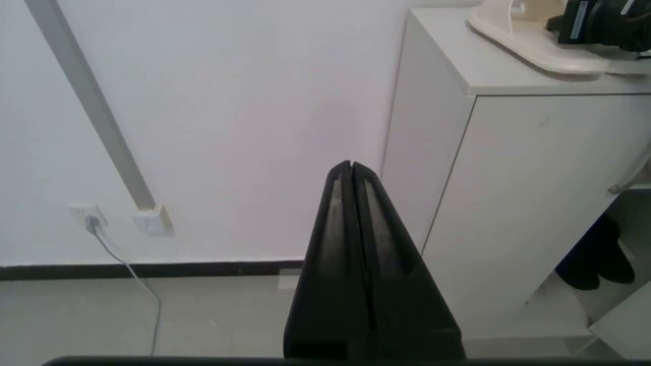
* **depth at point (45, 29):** 0.46 meters.
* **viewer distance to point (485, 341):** 0.74 meters.
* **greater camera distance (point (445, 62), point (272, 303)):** Point (272, 303).
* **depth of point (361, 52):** 0.51 meters.
